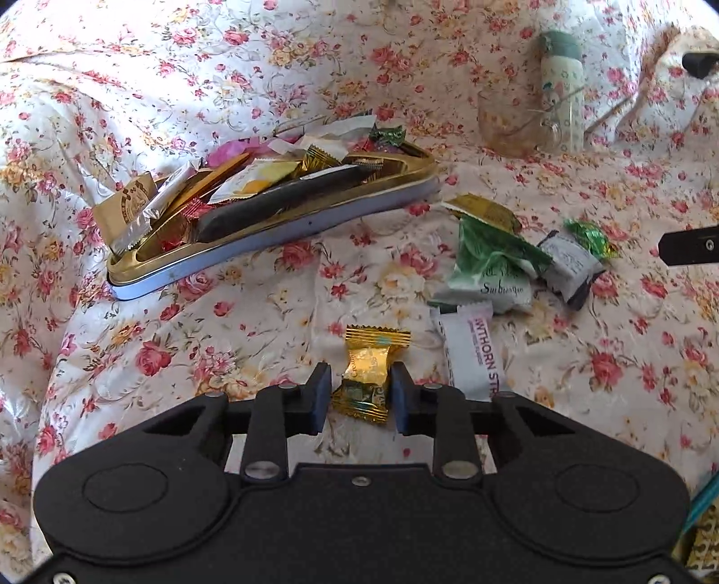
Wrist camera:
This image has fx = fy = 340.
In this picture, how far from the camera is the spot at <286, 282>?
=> Looks like 22.9 cm.
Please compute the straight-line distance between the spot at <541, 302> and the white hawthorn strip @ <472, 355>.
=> Close to 7.7 cm.
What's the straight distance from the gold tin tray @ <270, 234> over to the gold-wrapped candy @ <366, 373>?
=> My estimate is 13.7 cm.
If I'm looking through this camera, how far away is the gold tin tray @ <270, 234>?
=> 23.7 cm.
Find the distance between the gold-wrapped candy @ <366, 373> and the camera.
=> It's roughly 15.0 cm from the lens.
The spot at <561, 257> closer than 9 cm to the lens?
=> nope
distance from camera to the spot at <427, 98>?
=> Approximately 40.4 cm.
